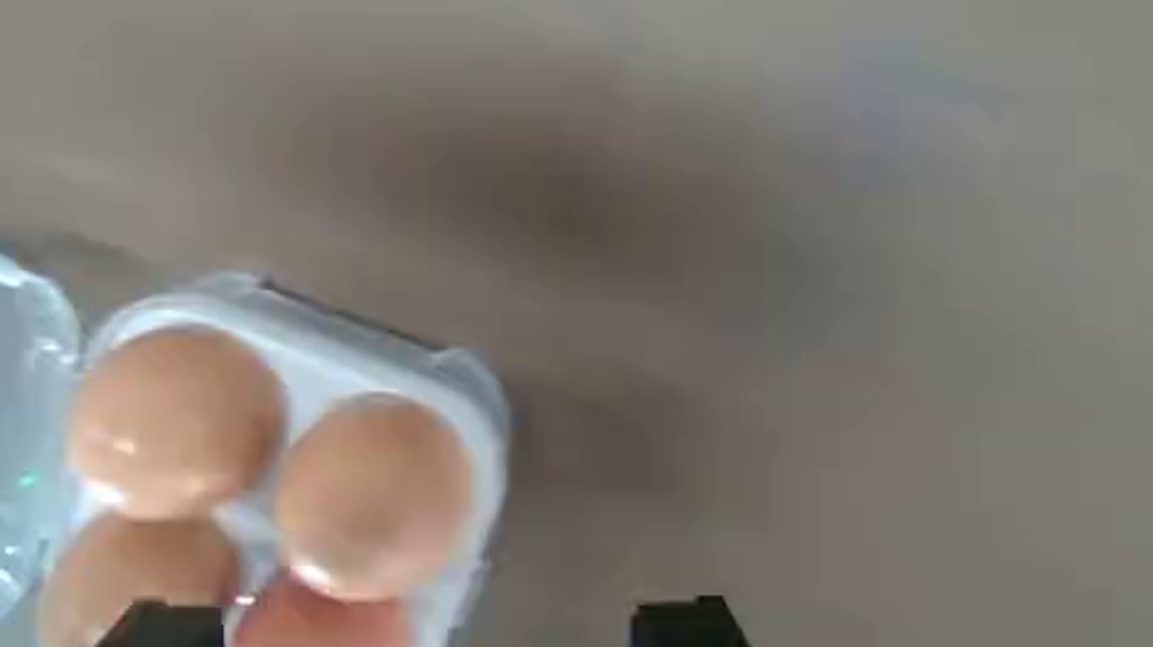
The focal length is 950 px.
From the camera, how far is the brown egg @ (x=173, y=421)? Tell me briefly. It's 19.8 cm away.
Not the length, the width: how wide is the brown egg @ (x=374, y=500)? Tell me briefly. I'd estimate 4.4 cm.
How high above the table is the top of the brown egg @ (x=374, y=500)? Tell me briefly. It reaches 5.1 cm.
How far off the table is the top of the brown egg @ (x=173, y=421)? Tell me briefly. Its top is 6.3 cm up.
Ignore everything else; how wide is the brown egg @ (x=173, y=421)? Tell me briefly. About 4.4 cm, judging by the image.
